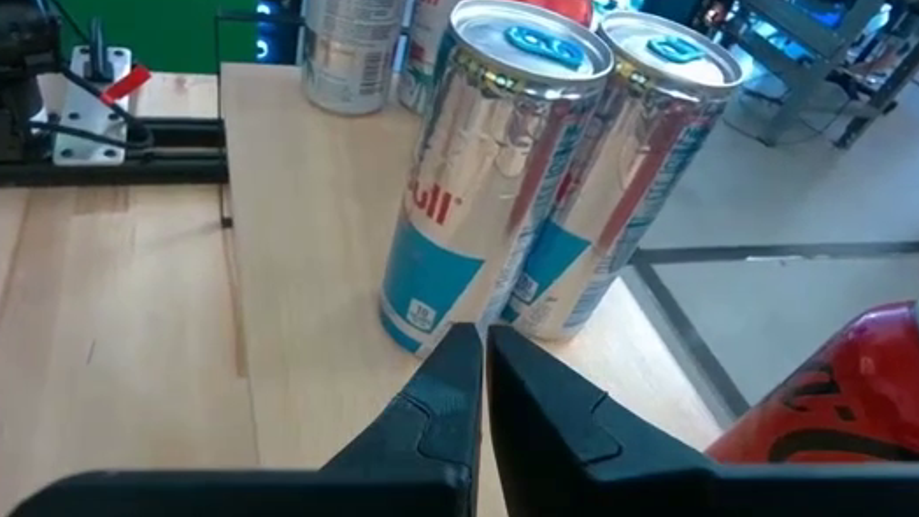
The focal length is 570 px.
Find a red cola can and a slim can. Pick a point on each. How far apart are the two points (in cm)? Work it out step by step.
Red cola can: at (893, 398), depth ≈ 13.1 cm
Slim can: at (523, 67), depth ≈ 15.9 cm
Gap across the image ≈ 11.9 cm
Depth gap = 15.9 - 13.1 = 2.8 cm
Total distance = sqrt(gap across the image^2 + depth gap^2) = sqrt(11.9^2 + 2.8^2) = 12.2 cm
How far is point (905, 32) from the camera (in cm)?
282.2
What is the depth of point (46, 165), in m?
0.445
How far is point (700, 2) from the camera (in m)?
3.023
